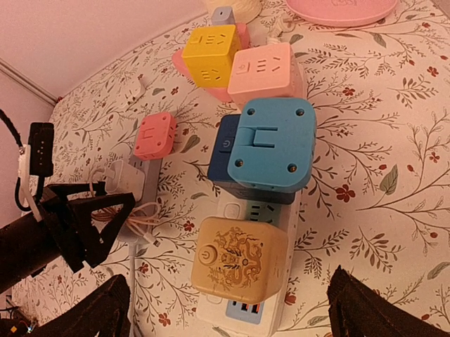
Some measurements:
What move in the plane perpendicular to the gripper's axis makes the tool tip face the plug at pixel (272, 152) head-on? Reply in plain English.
The end effector points straight at the plug at pixel (272, 152) after shifting 28 millimetres to the right and 31 millimetres up.
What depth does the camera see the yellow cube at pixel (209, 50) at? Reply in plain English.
The yellow cube at pixel (209, 50) lies at roughly 251 millimetres from the camera.
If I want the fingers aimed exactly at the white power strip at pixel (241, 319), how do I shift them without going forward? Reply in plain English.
The planar move that aligns the end effector with the white power strip at pixel (241, 319) is 12 millimetres to the right and 113 millimetres down.
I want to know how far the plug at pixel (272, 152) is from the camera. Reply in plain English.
The camera sees the plug at pixel (272, 152) at a depth of 151 millimetres.
